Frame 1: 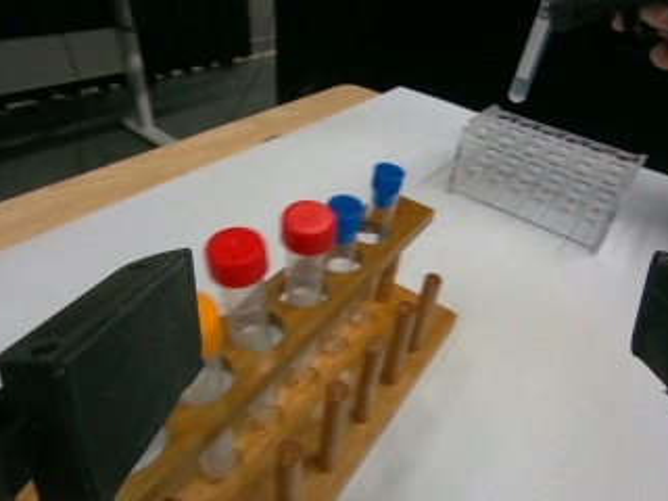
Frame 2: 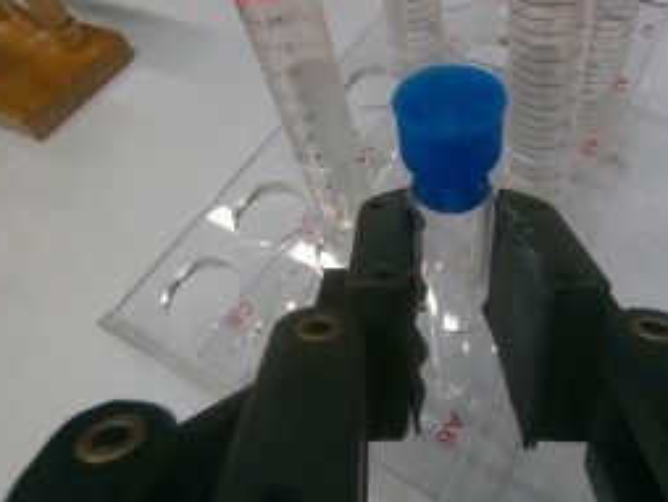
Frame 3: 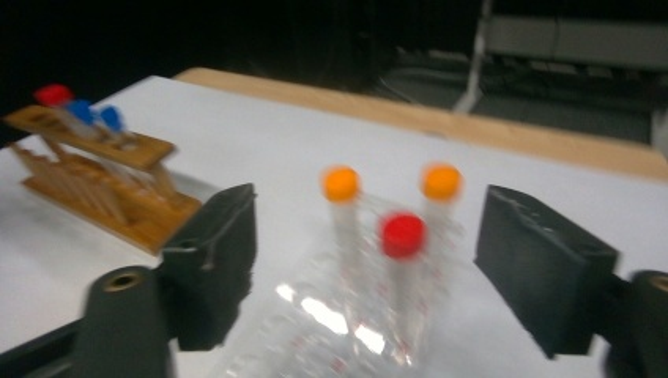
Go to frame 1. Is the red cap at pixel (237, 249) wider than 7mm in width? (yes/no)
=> yes
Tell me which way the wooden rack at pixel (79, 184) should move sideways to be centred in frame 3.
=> right
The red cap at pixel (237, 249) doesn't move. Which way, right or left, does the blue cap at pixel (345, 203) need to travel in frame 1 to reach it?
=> left
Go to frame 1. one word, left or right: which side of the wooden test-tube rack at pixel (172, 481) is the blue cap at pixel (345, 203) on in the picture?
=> right
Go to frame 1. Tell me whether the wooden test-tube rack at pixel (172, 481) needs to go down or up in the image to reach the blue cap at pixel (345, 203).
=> up
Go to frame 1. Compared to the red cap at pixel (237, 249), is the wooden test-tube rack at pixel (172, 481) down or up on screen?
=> down
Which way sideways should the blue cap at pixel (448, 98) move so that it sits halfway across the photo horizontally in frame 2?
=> left
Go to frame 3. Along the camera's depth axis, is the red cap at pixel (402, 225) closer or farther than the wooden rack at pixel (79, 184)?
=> closer
